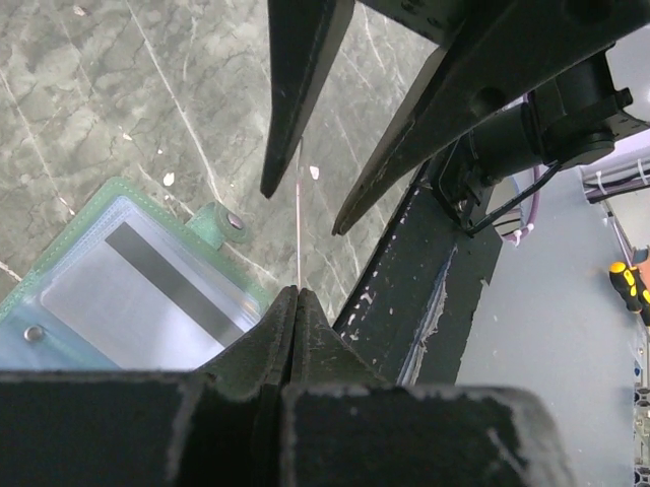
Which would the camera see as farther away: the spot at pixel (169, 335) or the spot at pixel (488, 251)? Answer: The spot at pixel (488, 251) is deeper.
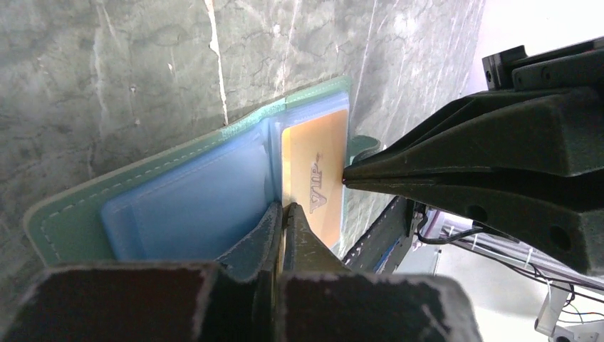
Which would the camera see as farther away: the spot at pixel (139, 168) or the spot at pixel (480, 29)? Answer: The spot at pixel (480, 29) is deeper.
